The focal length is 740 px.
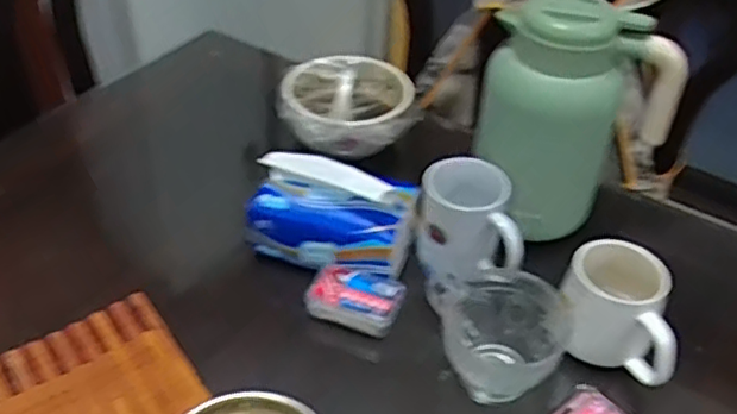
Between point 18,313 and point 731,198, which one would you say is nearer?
point 18,313

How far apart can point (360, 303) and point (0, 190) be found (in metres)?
0.731

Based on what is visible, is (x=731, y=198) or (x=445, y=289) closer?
(x=445, y=289)

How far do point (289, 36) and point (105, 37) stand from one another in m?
0.545

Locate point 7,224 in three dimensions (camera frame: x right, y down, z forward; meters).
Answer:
(-0.572, 0.027, 1.166)

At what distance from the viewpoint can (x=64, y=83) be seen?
118.0 centimetres

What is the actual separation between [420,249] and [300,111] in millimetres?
229

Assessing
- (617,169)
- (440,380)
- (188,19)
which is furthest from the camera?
(188,19)

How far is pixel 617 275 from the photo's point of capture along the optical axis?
2.319ft

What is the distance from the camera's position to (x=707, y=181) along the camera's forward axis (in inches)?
83.59

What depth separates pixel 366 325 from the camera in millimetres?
704

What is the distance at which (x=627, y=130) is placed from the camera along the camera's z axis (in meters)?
1.114

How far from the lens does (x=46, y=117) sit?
117.0 cm

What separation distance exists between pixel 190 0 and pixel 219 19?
9.4 centimetres

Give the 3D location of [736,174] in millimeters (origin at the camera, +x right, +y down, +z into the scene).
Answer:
(1015, -90, 2028)

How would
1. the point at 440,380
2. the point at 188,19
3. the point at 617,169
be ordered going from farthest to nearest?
the point at 188,19
the point at 617,169
the point at 440,380

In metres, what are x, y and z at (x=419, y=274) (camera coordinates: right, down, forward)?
(0.052, 0.069, 0.760)

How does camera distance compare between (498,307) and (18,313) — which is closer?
(498,307)

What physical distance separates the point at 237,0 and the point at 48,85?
886 mm

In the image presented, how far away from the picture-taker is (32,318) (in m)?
1.199

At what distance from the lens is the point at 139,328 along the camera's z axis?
27.55 inches

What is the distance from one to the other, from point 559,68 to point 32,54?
83.3 cm

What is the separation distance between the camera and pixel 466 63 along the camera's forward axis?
1241 millimetres
